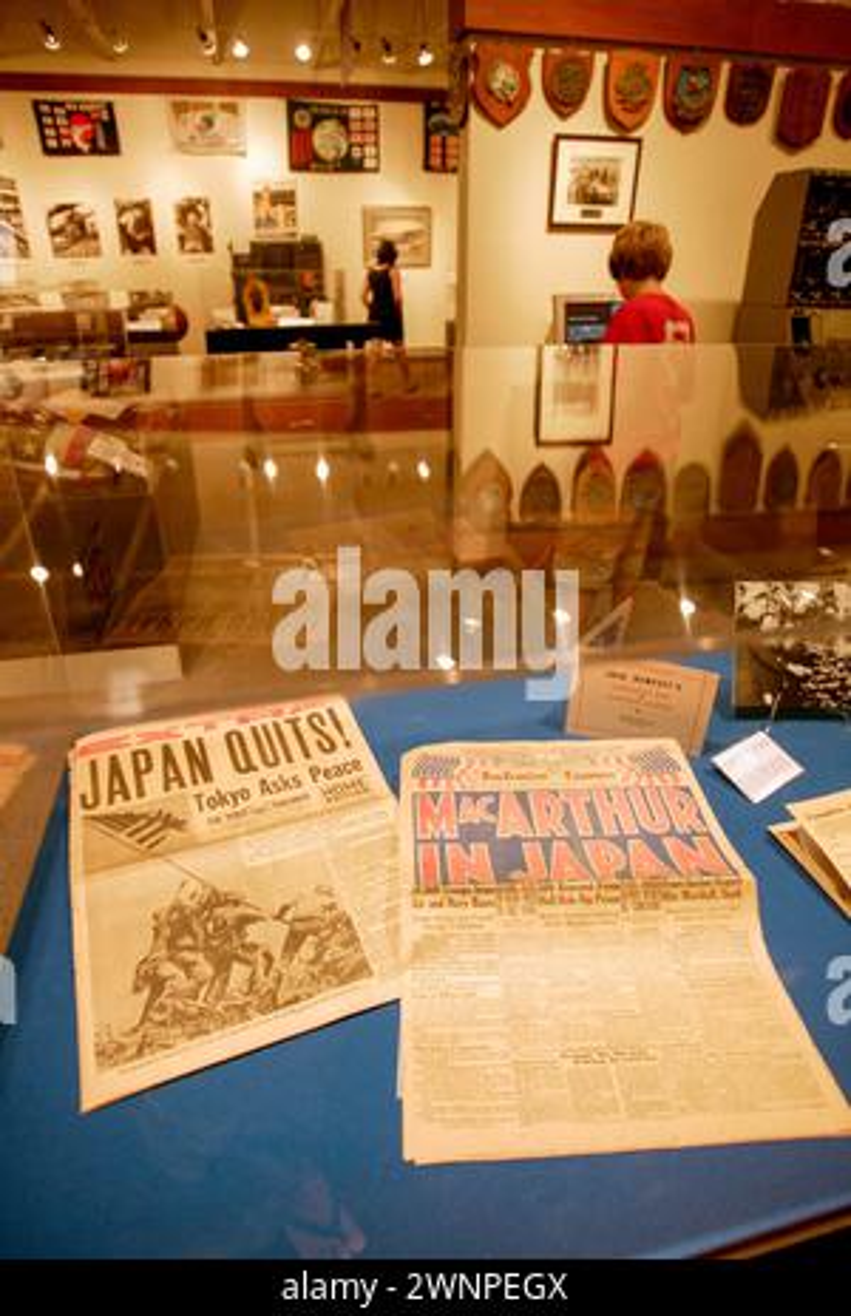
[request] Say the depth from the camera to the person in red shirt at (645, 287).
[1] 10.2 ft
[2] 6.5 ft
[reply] [1]
